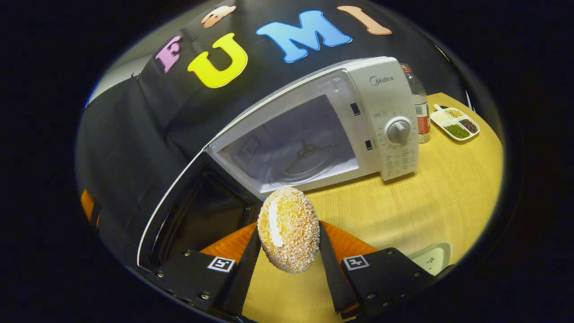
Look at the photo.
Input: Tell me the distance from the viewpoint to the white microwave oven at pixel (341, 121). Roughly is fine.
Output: Roughly 20 centimeters.
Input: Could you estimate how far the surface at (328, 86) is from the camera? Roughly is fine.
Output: Roughly 16 centimeters.
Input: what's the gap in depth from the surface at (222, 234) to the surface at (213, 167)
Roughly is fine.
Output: Roughly 5 centimeters.
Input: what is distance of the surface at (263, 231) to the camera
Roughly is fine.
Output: Roughly 11 centimeters.
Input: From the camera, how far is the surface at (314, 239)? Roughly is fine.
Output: Roughly 10 centimeters.
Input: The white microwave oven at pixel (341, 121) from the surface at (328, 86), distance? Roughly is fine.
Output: Roughly 6 centimeters.
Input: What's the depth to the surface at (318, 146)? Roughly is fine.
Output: Roughly 37 centimeters.
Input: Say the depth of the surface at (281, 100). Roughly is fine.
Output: Roughly 19 centimeters.
